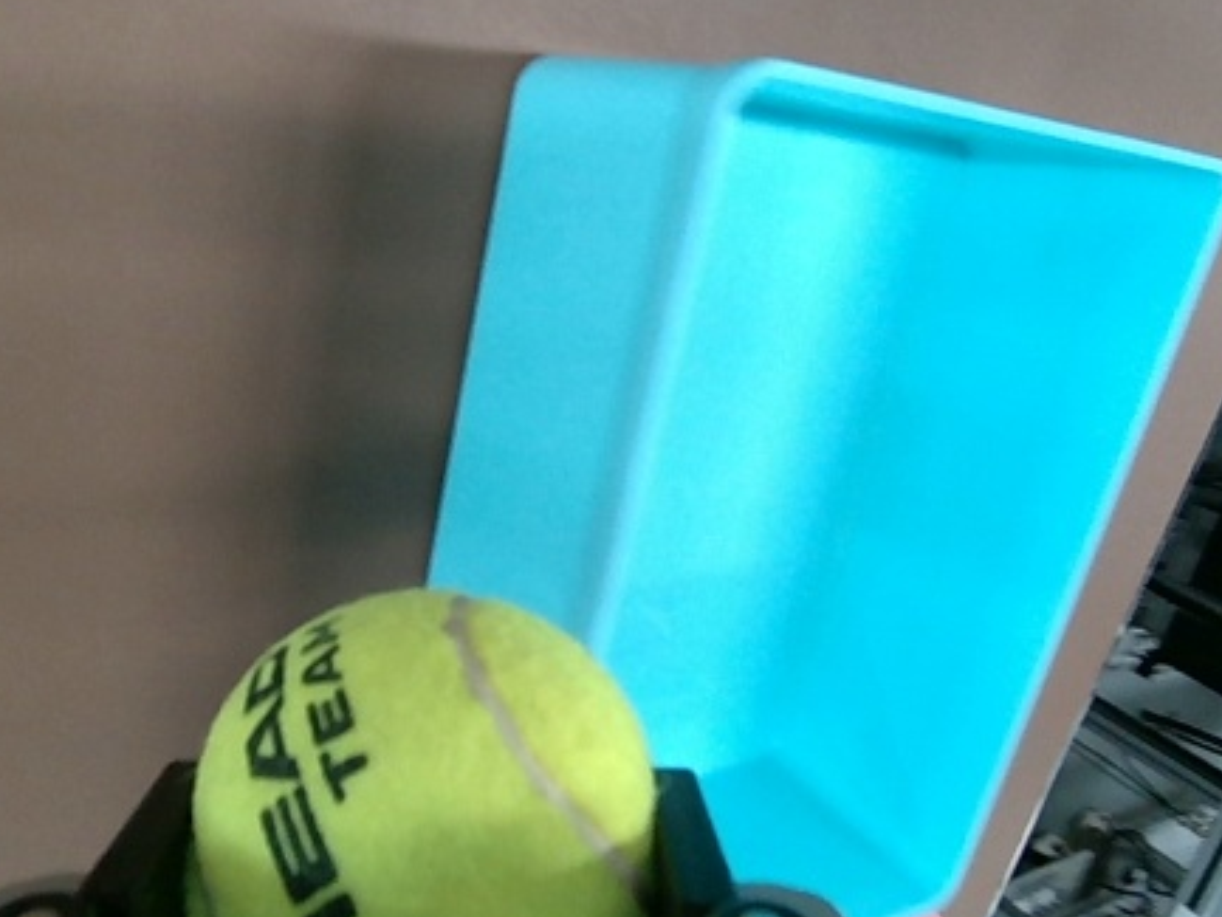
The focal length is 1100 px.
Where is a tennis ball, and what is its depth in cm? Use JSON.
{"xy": [421, 845], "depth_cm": 12.1}
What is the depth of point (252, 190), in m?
0.288
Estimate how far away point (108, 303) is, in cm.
27.8
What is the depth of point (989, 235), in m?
0.441
